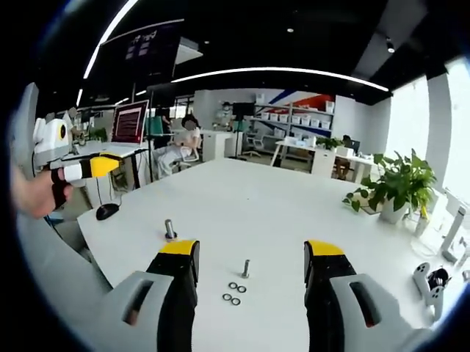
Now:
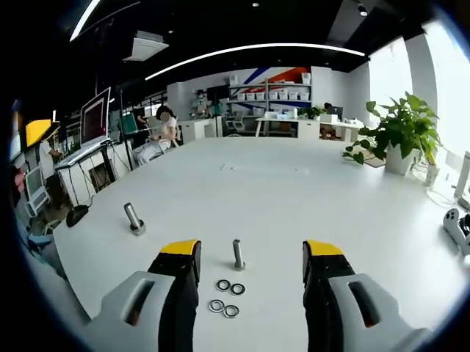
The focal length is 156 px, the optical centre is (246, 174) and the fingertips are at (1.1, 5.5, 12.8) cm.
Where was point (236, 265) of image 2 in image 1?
[243, 274]
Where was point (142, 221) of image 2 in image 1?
[176, 233]
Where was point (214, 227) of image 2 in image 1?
[229, 243]
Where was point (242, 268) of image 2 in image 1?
[247, 277]
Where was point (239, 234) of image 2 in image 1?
[248, 254]
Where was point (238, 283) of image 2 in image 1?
[243, 286]
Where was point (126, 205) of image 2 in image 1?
[167, 221]
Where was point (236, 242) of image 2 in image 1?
[247, 261]
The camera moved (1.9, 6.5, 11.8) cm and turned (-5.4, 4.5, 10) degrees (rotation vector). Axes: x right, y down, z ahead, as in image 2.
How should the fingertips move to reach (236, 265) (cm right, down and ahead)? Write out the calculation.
Same point in image 1: (243, 274)
Lens distortion: too large to triangulate
Estimated depth ≈ 18.9 cm
Right of the camera ≈ -1.3 cm
Down from the camera ≈ 12.5 cm
Offset = (right, down, depth) − fingertips = (-1.3, 12.5, 18.9) − (1.1, 5.5, 12.8) = (-2.4, 7.0, 6.1) cm
If I closed now, would that point be between the fingertips? no
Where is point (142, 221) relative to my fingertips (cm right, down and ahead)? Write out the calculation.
Same point in image 1: (176, 233)
Lens distortion: too large to triangulate
Estimated depth ≈ 26.0 cm
Right of the camera ≈ -21.5 cm
Down from the camera ≈ 9.7 cm
Offset = (right, down, depth) − fingertips = (-21.5, 9.7, 26.0) − (1.1, 5.5, 12.8) = (-22.6, 4.2, 13.2) cm
If I closed now, would that point be between the fingertips? no
